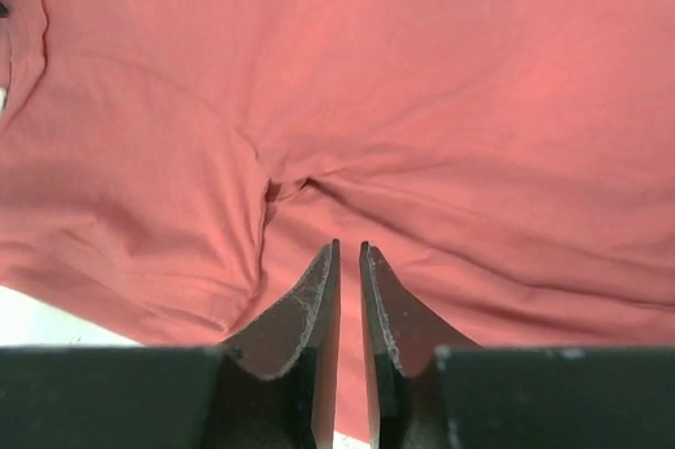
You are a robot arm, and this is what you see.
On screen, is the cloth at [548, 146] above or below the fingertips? above
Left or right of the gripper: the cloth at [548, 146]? right
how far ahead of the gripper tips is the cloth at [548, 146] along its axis approx. 8.9 centimetres
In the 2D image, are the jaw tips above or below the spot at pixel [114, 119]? below
